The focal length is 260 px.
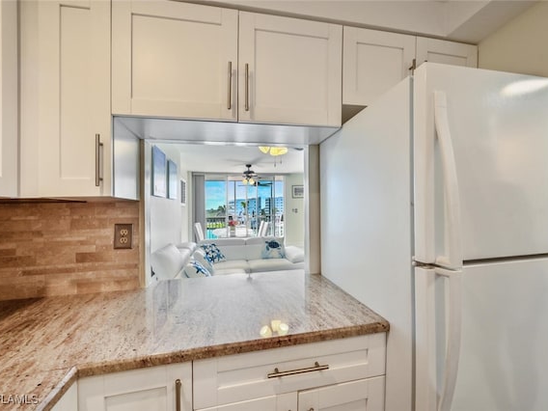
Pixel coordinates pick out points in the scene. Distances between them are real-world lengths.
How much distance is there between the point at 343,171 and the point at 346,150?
0.34 feet

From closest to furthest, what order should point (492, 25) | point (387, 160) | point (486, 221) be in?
1. point (486, 221)
2. point (387, 160)
3. point (492, 25)

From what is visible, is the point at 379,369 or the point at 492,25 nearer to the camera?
the point at 379,369

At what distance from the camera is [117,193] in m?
1.09

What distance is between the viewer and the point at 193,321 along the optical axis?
3.33ft

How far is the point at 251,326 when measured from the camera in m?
0.96

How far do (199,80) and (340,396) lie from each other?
131 centimetres

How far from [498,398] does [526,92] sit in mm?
961

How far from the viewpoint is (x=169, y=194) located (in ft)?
8.12

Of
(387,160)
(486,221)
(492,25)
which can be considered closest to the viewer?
(486,221)

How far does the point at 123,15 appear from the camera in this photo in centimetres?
102

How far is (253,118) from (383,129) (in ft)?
1.71

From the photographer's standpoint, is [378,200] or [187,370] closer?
[187,370]

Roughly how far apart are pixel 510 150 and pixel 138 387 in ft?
4.38

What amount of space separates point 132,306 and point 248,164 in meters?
4.41

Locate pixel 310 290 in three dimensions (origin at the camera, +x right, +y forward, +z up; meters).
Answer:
(0.19, 1.35, -0.44)

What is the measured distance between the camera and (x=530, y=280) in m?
0.81

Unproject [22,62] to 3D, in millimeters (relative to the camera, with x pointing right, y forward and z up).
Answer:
(-903, 977, 516)

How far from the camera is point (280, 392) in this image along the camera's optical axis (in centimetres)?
88

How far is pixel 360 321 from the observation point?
967 mm

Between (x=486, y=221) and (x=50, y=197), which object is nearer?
(x=486, y=221)

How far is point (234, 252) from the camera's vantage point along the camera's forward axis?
458cm

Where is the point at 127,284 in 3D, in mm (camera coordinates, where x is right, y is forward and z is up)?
(-761, 1401, -411)
